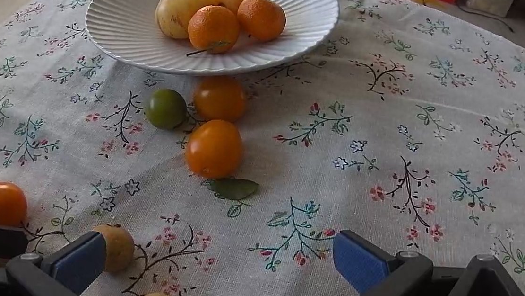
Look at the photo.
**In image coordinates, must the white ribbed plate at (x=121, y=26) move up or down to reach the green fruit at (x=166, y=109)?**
Down

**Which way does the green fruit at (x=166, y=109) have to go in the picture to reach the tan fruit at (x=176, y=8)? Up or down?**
Up

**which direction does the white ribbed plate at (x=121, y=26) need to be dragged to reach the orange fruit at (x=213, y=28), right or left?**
Right

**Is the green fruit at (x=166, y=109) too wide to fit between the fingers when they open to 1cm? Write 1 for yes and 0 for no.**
1

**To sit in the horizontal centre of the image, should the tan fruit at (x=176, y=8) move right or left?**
Right

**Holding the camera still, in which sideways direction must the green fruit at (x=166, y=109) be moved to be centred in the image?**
Right

